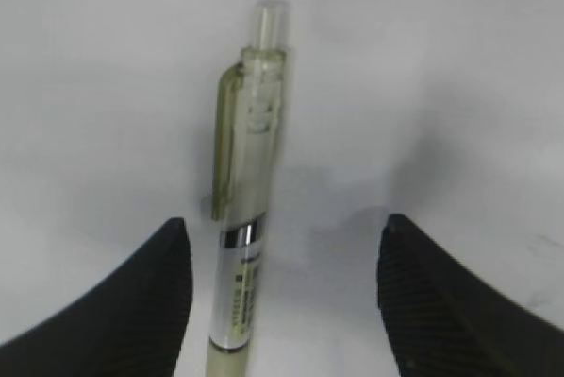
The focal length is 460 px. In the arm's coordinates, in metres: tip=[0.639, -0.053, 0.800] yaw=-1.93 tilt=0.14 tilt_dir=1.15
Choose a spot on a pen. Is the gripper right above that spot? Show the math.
Pen: pixel (247, 208)
Spot straight below the gripper: (284, 212)
Error right in the image ≈ -0.009 m
Error up in the image ≈ 0.006 m
Image right, in the arm's axes = (cos(yaw), sin(yaw)) = (cos(-1.93), sin(-1.93)) = (-0.352, -0.936)
Image up, in the arm's axes = (-sin(yaw), cos(yaw)) = (0.936, -0.352)
Move = error right * image right + error up * image up = -0.009 * (-0.352, -0.936) + 0.006 * (0.936, -0.352) = (0.009, 0.006) m
New position = tip + move = (0.639, -0.053) + (0.009, 0.006) = (0.648, -0.047) m
Length of the move = sqrt(0.009^2 + 0.006^2) = 0.011 m
Lined up (within 0.02 m)? 0.011 < 0.02, so yes
